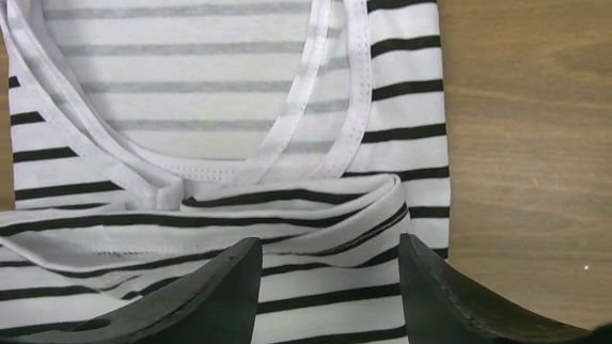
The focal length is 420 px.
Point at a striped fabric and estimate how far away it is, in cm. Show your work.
Pixel: (224, 89)
Endpoints: (15, 188), (449, 188)
Size in pixels = 449 - 15 = 434 px
True size ≈ 21.1 cm
Distance = focal length · true size / size in pixels = 420 · 21.1 / 434 = 20.4 cm
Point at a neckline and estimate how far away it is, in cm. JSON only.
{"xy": [145, 172], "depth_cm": 20.3}
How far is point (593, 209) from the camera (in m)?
0.185
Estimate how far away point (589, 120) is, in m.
0.184
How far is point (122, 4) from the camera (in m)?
0.204
